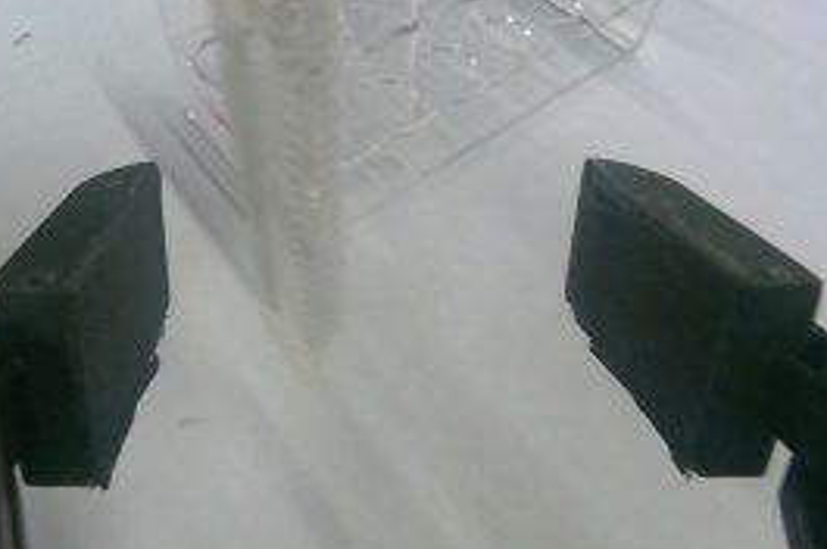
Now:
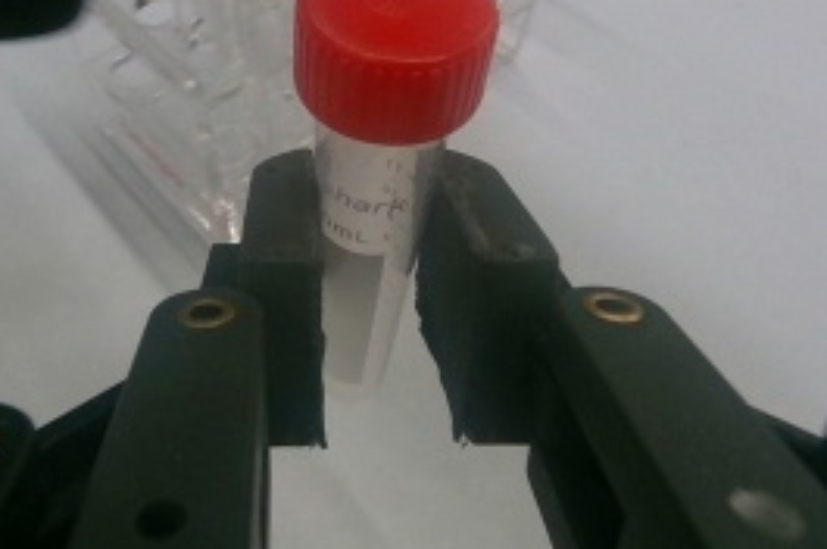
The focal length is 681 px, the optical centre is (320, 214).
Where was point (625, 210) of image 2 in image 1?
[770, 224]
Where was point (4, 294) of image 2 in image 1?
hidden
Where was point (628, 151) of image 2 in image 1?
[772, 158]
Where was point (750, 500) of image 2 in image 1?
on the gripper
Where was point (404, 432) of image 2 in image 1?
[510, 462]
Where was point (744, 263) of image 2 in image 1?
out of view
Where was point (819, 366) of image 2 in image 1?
out of view
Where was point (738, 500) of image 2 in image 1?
on the gripper
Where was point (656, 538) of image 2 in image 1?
on the gripper
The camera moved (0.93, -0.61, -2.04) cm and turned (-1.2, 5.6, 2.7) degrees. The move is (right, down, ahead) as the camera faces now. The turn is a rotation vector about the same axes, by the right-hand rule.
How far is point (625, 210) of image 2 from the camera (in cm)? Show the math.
In image 1: (770, 224)
Lens distortion: small
Without the rotation = (770, 224) rotated by (1.2, -5.6, -2.7) degrees = (680, 191)
Disparity in x = 680 − 625 = 55 px
Pixels from centre = 680 − 320 = 360 px
Depth = (focal length × move right − pixels from centre × move ahead) / disparity = (681 × 0.93 − 360 × (-2.04)) / 55 = (633.33 − (-734.4)) / 55 = 1367.73 / 55 = 24.9 cm
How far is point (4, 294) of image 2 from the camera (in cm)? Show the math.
In image 1: hidden, so can't triangulate
Depth ≈ 21.6 cm
